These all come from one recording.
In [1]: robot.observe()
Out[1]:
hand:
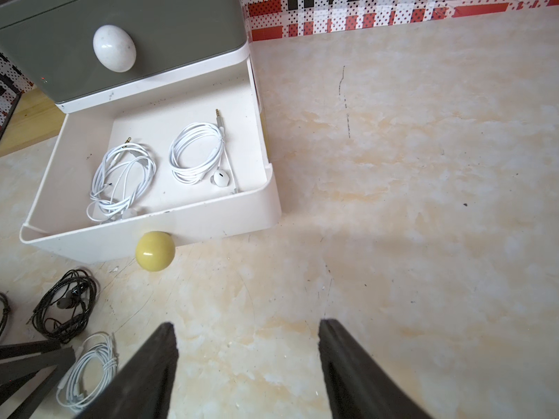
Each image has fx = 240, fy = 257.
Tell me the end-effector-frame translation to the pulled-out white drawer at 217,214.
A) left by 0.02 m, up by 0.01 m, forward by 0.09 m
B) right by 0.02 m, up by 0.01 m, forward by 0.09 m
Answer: A
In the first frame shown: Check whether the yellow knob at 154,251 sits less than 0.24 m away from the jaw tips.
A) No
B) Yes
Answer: B
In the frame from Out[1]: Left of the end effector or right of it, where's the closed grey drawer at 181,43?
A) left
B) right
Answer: A
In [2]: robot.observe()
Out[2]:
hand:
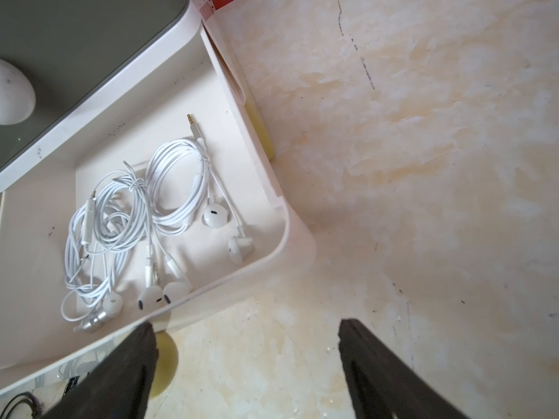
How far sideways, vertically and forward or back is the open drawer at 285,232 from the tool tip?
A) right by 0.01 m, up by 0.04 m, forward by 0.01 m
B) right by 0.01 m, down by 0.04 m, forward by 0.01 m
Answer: A
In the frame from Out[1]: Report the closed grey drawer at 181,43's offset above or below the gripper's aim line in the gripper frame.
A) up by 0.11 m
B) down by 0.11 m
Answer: A
